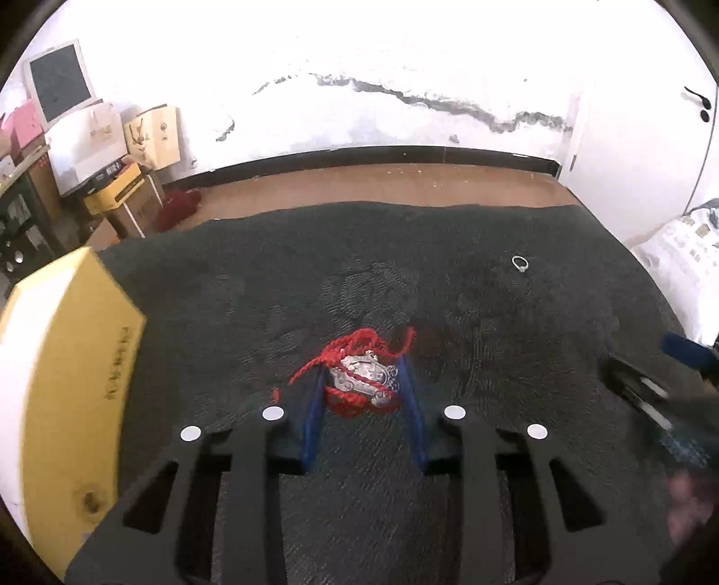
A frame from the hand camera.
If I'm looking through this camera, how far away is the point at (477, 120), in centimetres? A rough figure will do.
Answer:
119 centimetres
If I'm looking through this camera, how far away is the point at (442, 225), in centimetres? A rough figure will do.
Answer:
30 centimetres
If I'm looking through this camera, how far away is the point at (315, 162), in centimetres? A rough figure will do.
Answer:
136 centimetres
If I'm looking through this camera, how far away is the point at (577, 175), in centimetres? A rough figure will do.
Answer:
115 centimetres
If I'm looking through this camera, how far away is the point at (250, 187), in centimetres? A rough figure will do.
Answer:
132 centimetres
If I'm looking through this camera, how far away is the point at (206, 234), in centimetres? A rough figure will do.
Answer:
32 centimetres
